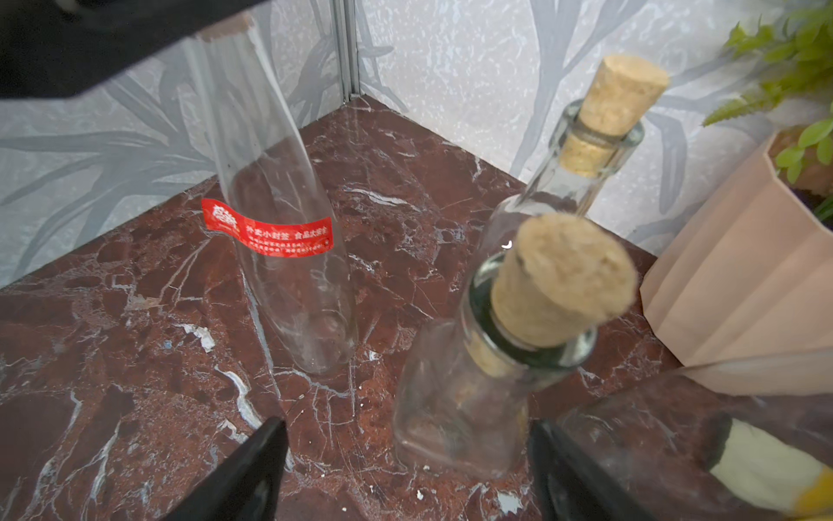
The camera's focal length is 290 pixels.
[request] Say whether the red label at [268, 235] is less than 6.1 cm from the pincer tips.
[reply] Nope.
